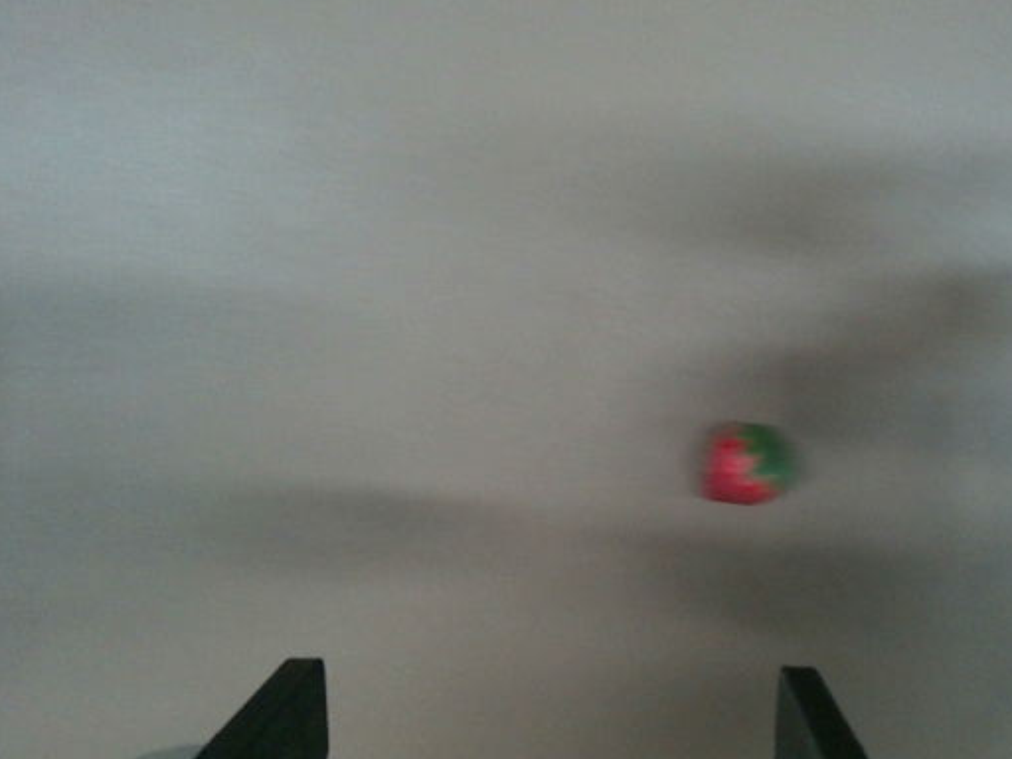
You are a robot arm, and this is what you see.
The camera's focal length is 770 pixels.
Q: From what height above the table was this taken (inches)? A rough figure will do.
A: about 12 inches
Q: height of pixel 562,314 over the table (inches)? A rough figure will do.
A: about 0 inches
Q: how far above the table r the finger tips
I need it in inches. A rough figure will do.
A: about 6 inches
